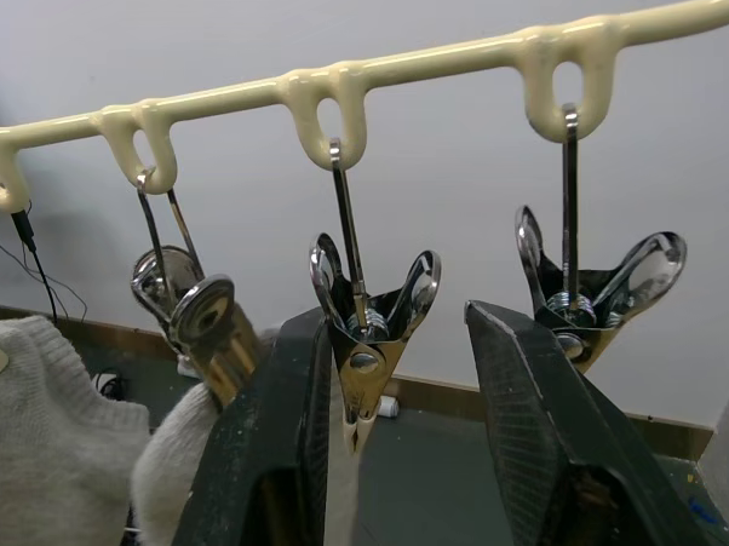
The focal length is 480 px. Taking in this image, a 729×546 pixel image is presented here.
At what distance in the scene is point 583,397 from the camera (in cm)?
6.8

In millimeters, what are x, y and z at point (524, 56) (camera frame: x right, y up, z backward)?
(39, 53, -115)

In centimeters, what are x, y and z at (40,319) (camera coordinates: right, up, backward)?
(-12.5, -1.8, -18.0)

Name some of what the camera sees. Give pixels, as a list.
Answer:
- clips (363,331)

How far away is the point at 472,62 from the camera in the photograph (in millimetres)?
117

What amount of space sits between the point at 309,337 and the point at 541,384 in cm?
3.9

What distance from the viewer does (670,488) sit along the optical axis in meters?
0.062

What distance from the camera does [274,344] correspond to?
0.085 m

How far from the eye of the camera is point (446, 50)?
0.384ft

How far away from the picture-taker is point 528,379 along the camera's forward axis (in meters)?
0.071

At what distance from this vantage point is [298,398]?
69mm

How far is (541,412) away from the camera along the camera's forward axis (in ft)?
0.215
